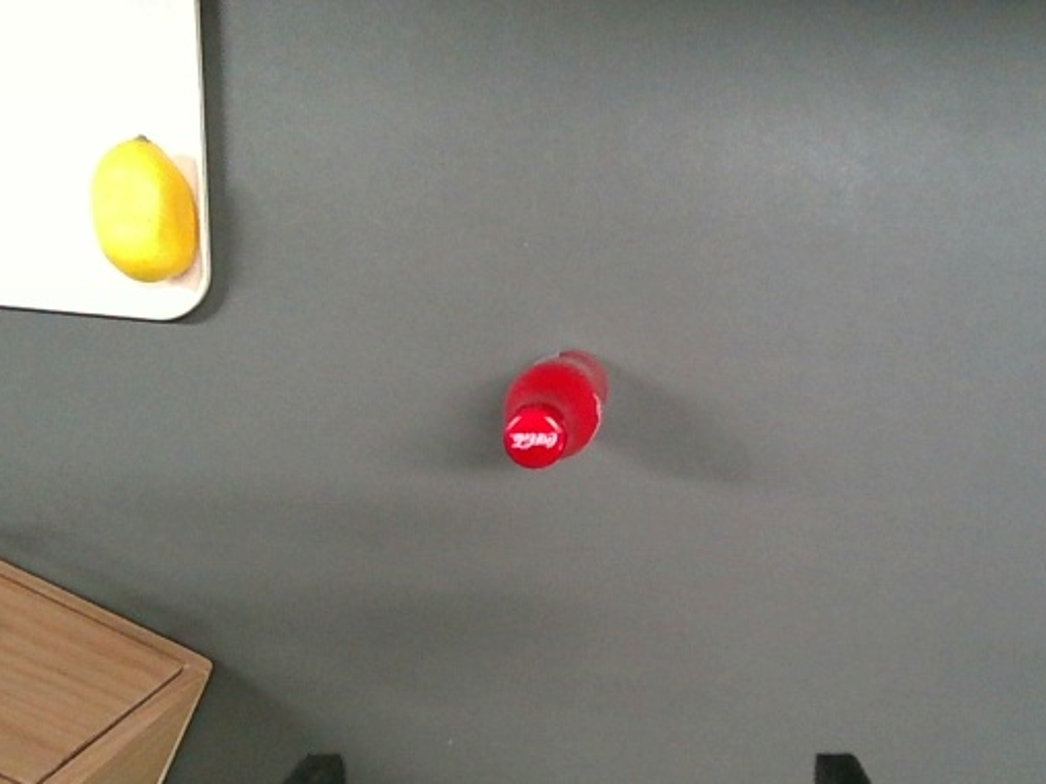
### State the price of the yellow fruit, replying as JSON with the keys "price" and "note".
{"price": null, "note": "The price can't be told from the photo."}

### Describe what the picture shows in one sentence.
A red Coca-Cola bottle stands on a grey surface, with a lemon on a white tray at the upper left and part of a wooden box at the lower left.

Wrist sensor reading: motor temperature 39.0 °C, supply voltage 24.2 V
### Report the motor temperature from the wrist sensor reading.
39.0 °C

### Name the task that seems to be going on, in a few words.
Possibly reaching for the bottle

### Quick question, how long is the lemon at column 143, row 205, in m? Format: JSON
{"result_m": 0.083}

